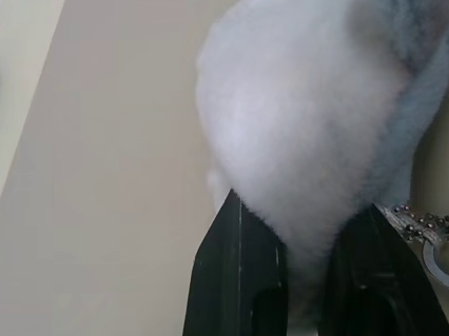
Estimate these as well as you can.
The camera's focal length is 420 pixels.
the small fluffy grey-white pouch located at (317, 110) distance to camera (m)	0.06
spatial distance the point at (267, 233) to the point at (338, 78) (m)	0.03
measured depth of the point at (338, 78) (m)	0.06
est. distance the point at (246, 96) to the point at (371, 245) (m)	0.03
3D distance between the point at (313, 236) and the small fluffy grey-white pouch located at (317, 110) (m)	0.02
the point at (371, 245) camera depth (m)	0.06
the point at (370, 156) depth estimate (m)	0.06
